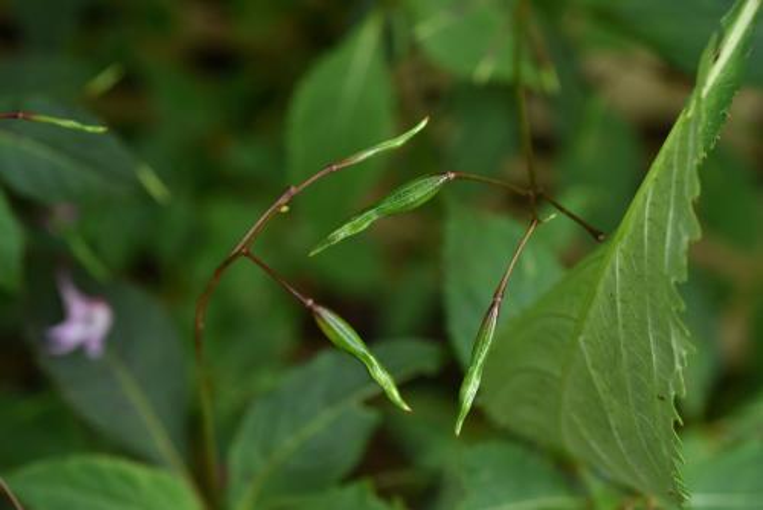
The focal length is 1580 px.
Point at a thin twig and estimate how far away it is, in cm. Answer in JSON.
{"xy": [212, 287], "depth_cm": 21.5}
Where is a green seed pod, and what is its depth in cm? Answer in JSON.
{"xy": [388, 208], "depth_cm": 19.7}
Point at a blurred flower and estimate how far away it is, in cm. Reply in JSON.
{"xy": [80, 322], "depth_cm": 27.2}
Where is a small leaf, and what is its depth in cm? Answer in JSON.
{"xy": [341, 119], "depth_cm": 29.4}
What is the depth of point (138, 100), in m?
0.378
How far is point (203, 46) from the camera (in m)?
0.388
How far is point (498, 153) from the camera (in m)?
0.324
